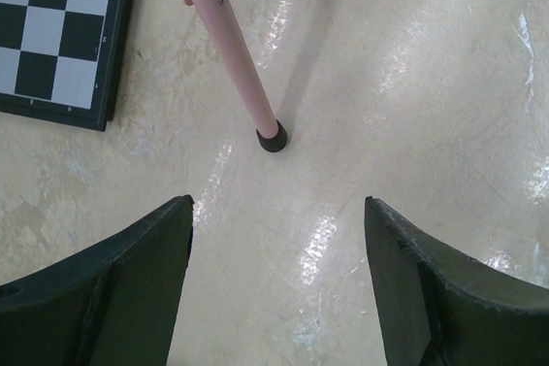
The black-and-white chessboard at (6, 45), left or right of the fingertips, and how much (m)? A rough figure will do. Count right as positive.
-0.23
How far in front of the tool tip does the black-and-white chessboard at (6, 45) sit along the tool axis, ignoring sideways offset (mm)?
195
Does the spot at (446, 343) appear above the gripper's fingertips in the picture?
no
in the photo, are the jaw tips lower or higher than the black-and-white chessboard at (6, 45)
lower
